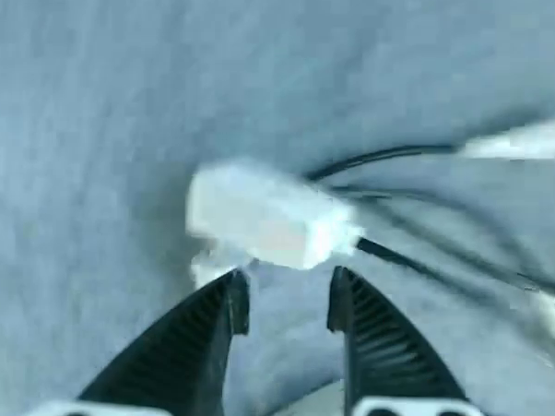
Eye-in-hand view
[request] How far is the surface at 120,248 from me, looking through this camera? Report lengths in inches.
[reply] 6.2 in
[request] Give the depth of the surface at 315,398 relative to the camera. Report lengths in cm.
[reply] 18.8 cm
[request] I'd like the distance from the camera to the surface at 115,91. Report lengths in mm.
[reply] 141 mm
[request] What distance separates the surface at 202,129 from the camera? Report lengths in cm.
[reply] 14.8 cm
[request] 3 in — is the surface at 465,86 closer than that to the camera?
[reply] no
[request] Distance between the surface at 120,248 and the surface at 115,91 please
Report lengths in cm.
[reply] 5.7 cm
